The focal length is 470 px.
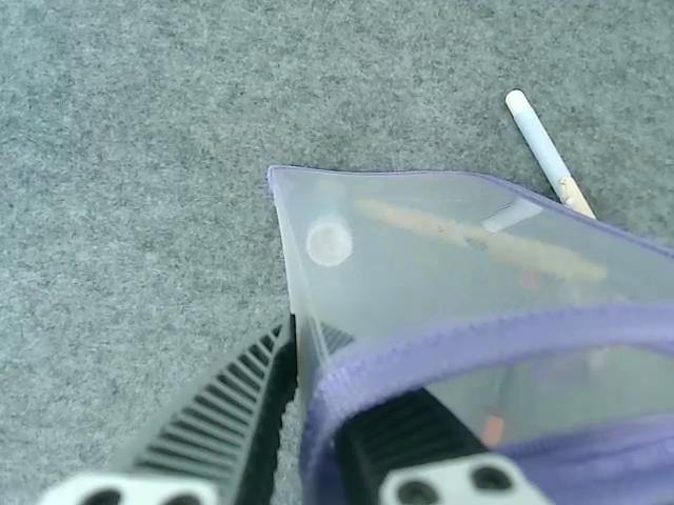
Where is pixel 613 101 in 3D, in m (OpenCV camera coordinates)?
(0.178, -0.097, 0.305)

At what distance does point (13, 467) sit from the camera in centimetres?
25.5

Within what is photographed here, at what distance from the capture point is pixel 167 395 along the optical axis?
265 mm

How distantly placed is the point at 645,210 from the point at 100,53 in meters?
0.35

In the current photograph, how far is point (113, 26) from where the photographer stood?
288mm

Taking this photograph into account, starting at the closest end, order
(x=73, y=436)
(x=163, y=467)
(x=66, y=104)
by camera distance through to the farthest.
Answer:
(x=163, y=467)
(x=73, y=436)
(x=66, y=104)

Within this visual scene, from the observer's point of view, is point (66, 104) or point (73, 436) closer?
point (73, 436)

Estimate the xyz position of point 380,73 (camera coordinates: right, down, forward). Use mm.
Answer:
(28, -112, 296)

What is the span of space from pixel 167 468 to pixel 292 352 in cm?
5.1

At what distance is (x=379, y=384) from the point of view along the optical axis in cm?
9.2

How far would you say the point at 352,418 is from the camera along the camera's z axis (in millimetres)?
94

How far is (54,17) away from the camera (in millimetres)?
287

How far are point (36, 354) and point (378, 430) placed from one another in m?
0.25

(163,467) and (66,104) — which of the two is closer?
(163,467)

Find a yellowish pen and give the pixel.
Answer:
(474, 240)

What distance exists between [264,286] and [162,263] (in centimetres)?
6.0

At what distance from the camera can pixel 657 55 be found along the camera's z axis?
0.31 meters

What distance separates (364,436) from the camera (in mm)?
89
